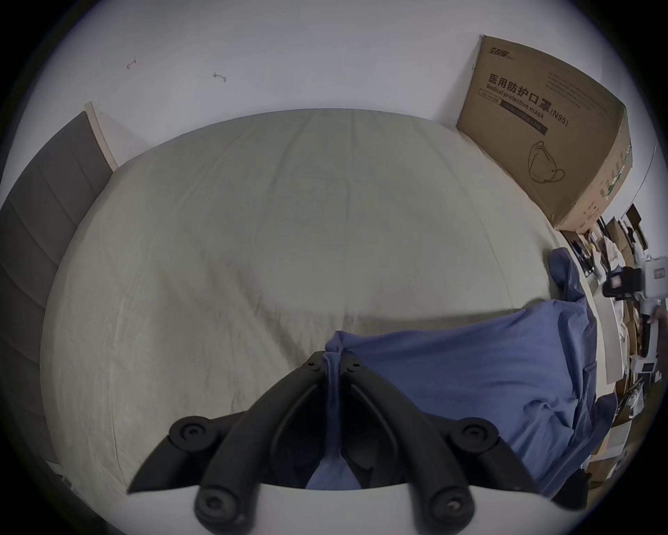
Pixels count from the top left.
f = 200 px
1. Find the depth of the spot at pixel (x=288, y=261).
About 20.0 centimeters from the camera.
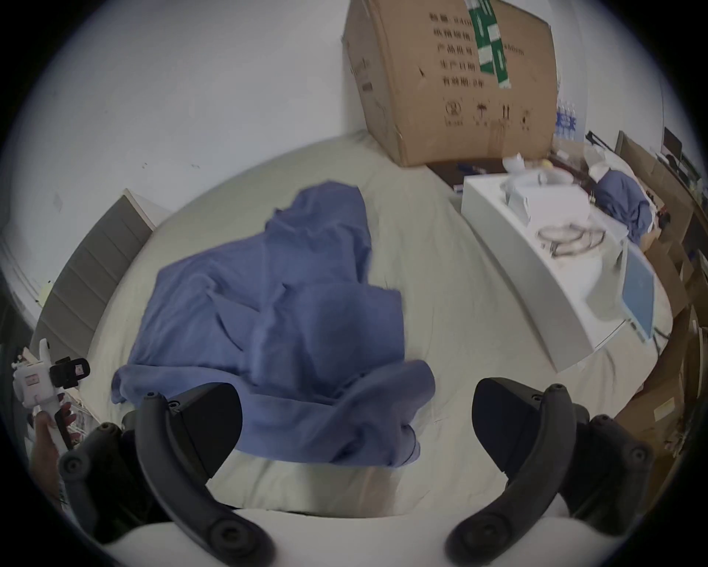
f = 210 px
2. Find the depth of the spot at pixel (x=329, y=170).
About 53.6 centimeters from the camera.
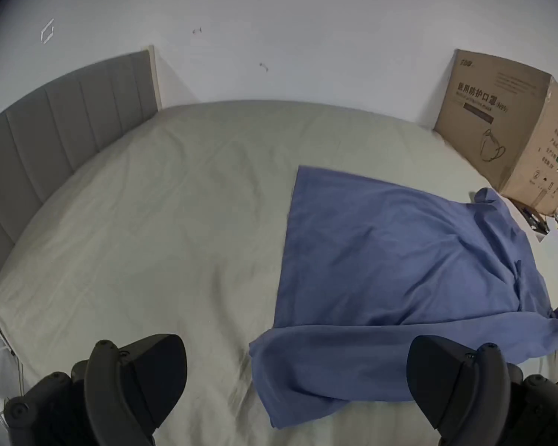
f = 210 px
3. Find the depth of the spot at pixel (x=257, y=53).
About 78.2 centimeters from the camera.
